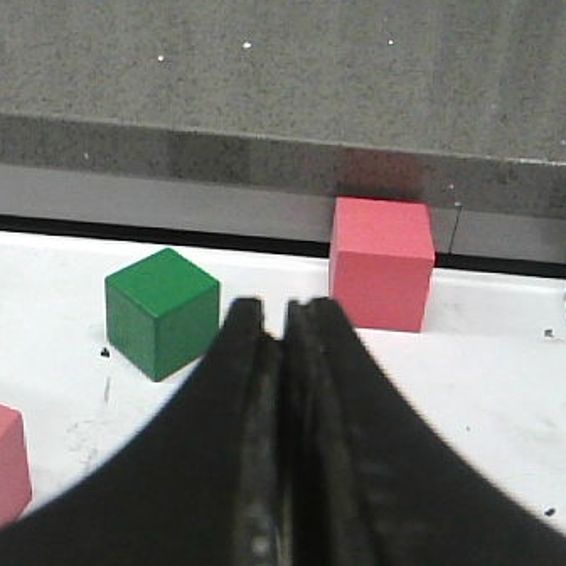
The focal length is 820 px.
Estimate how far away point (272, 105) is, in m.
0.573
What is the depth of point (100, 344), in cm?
49.1
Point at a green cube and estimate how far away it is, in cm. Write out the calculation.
Pixel: (160, 299)
Edges: (122, 353), (197, 267)
Span in the image = sqrt((197 - 122)^2 + (353 - 267)^2) = 114 px
Physical span ≈ 6.5 cm
Depth = focal length * physical span / span in the image = 820 * 6.5 / 114 = 46.8 cm
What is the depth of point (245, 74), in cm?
61.2
